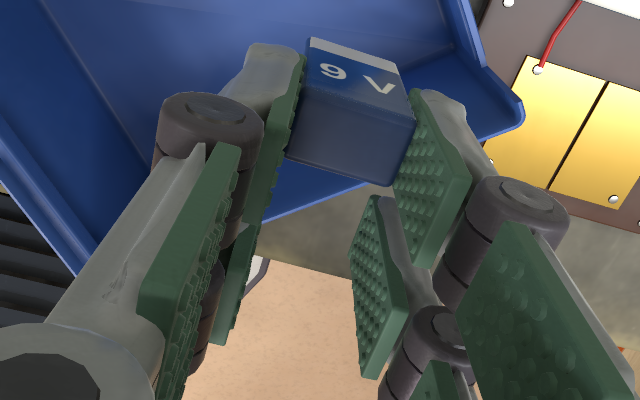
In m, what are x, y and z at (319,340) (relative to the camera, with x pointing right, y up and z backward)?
(-0.001, -0.375, -1.514)

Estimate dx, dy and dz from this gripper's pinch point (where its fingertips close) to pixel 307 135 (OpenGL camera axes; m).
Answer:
(-0.005, 0.013, 0.008)

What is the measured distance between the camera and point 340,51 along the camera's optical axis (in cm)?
14.9

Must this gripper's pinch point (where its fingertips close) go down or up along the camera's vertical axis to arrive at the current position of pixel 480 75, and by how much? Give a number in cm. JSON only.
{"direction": "up", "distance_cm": 6.6}

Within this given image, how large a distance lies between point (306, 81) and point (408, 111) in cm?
2.3

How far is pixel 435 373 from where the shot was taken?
97mm

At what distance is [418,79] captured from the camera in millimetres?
339

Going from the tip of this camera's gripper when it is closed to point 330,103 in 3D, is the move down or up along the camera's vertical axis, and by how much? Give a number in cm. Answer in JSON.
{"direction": "up", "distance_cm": 1.9}

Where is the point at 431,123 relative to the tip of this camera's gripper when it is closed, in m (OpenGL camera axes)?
(0.021, 0.015, 0.014)

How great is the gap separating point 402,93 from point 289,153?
0.032 m

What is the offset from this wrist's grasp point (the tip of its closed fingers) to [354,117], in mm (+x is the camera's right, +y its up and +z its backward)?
(5, 17, 10)

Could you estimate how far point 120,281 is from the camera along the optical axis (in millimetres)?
53

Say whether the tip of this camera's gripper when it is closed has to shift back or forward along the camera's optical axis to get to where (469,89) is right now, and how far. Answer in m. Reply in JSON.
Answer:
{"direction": "forward", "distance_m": 0.169}

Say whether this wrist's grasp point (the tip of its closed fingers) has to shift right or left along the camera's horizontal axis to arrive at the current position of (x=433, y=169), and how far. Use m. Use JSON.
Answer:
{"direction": "right", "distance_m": 0.019}

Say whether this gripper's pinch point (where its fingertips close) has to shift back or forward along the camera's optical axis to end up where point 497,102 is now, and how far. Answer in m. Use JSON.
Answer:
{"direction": "forward", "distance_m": 0.144}

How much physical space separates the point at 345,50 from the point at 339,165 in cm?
4.2

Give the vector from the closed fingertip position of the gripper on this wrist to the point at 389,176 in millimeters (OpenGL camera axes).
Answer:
(13, 5, 3)

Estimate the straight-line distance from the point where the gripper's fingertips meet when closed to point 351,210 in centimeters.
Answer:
28.8

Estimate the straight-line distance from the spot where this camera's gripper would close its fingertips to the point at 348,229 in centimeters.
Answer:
29.7

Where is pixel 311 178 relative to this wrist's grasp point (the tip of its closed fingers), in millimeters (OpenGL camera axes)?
(-6, 10, -160)
